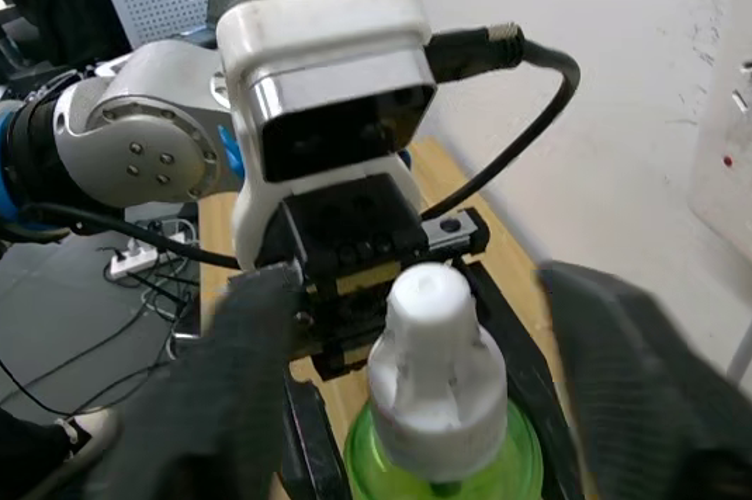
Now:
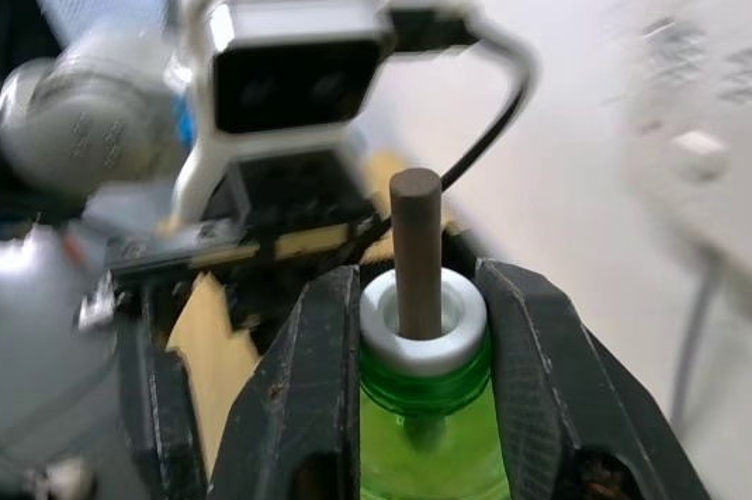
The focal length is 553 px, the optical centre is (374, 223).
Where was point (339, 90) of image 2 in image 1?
moved
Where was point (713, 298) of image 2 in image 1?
out of view
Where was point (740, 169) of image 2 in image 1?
out of view
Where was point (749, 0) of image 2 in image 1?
out of view
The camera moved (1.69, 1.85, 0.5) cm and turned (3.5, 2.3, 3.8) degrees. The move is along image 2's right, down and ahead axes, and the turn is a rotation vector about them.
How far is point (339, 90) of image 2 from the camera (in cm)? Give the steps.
Match in image 1: it moved, so can't triangulate
Depth by eye ~ 14.5 cm
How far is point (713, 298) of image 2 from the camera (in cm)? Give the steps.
Match in image 1: out of view, so can't triangulate
Depth by eye ~ 25.6 cm
